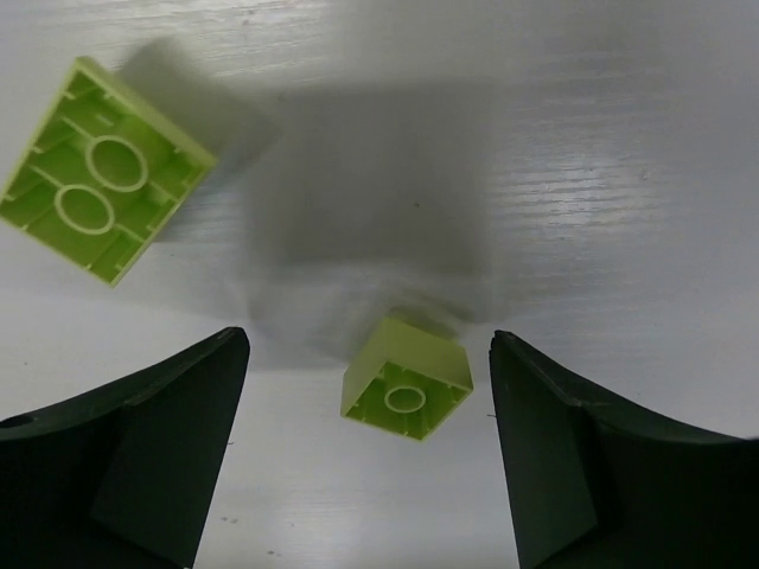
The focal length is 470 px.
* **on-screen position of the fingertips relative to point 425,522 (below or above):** above
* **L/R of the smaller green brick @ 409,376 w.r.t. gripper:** right
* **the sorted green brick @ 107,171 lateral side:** left
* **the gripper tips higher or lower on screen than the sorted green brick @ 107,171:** lower
